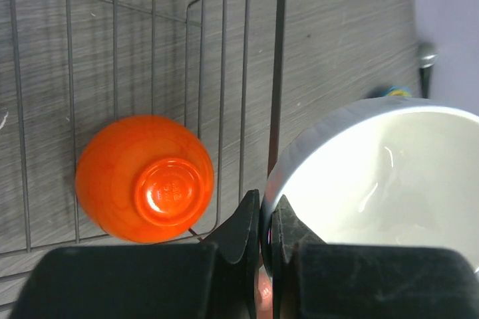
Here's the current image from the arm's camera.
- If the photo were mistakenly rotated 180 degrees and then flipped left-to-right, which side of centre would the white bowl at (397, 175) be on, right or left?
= right
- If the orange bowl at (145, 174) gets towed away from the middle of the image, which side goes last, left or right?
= right
